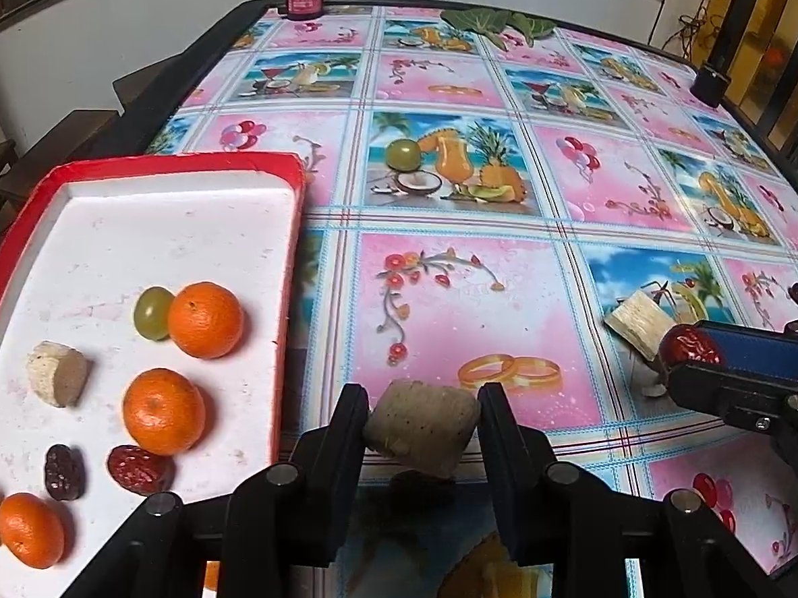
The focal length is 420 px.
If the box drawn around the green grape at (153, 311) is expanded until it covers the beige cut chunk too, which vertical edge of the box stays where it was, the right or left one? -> left
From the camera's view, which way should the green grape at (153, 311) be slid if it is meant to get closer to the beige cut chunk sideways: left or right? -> right
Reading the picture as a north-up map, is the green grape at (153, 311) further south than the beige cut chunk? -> no
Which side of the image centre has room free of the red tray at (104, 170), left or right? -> right
